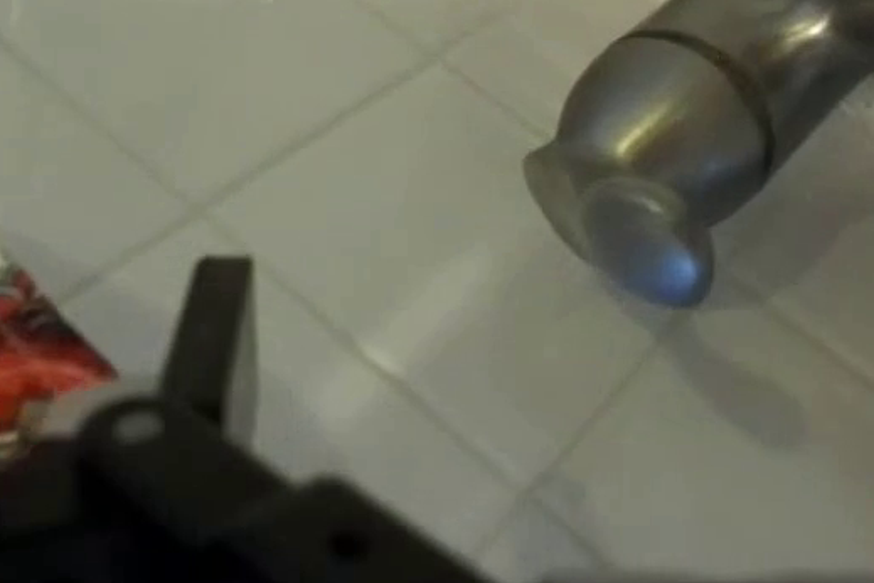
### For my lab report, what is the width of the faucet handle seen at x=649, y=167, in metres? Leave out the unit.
0.045

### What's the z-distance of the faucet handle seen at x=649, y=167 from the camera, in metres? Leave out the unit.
0.283

